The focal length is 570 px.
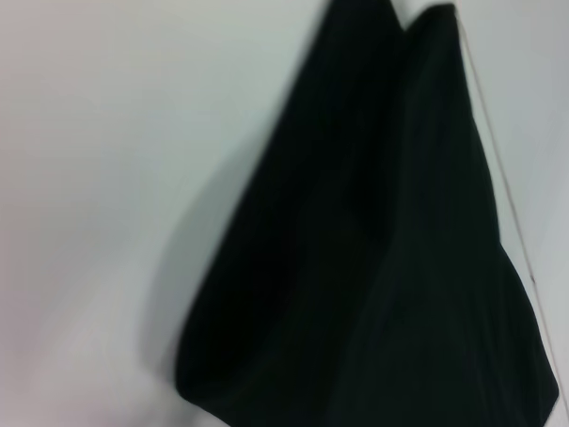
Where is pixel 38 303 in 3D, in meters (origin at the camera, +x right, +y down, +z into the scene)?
(-0.061, 0.022, 0.141)

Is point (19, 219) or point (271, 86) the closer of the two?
point (19, 219)

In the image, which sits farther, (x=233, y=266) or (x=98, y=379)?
(x=233, y=266)

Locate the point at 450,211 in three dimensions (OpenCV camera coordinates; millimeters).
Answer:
(104, -1, 363)

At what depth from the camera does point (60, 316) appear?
0.146 metres

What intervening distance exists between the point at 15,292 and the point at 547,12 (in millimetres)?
558

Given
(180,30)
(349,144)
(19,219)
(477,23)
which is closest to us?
(19,219)

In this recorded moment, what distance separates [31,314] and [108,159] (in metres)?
0.045

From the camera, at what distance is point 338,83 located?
0.247 metres

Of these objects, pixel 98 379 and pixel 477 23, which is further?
pixel 477 23

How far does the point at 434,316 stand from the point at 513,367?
210mm

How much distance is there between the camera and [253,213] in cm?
20.7

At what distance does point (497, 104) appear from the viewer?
43.8cm

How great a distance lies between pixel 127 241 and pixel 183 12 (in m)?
0.072

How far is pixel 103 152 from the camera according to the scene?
15.5cm

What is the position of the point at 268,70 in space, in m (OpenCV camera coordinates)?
(-0.006, -0.053, 0.212)

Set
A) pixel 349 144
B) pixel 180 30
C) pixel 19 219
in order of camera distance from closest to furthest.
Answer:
pixel 19 219
pixel 180 30
pixel 349 144

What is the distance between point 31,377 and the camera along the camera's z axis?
0.460 feet

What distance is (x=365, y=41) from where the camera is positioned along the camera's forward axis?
0.261m

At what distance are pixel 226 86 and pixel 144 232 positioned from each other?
6.0 centimetres

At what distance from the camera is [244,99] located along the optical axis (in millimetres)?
202

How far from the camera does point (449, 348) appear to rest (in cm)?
37.0

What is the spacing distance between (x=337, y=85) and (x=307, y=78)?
0.020 m
